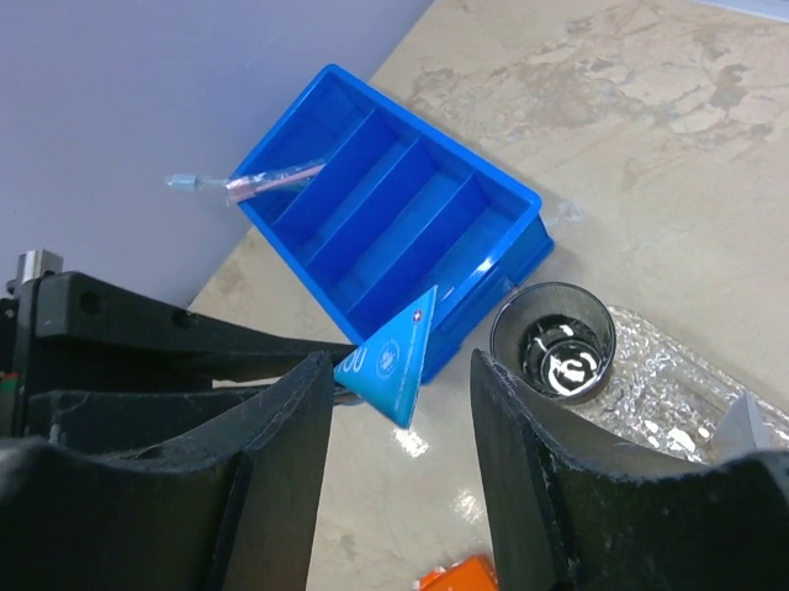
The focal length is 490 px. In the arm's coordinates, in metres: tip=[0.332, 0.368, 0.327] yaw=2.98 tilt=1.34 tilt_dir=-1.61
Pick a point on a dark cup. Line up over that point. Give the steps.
Dark cup: at (555, 333)
Going straight down, the gripper lands at: (410, 367)
Gap right in the image: about 0.011 m
Gap up in the image: about 0.093 m
Image right, in the arm's axes = (cos(yaw), sin(yaw)) = (cos(2.98), sin(2.98)) = (-0.987, 0.161)
Image up, in the arm's axes = (-sin(yaw), cos(yaw)) = (-0.161, -0.987)
Move = gap right * image right + gap up * image up = 0.011 * (-0.987, 0.161) + 0.093 * (-0.161, -0.987) = (-0.026, -0.090) m
Target = tip + move = (0.332, 0.368) + (-0.026, -0.090) = (0.306, 0.278) m
Distance to move = sqrt((-0.026)^2 + (-0.090)^2) = 0.094 m
Lined up before the move (within 0.02 m)? 0.094 >= 0.02, so no
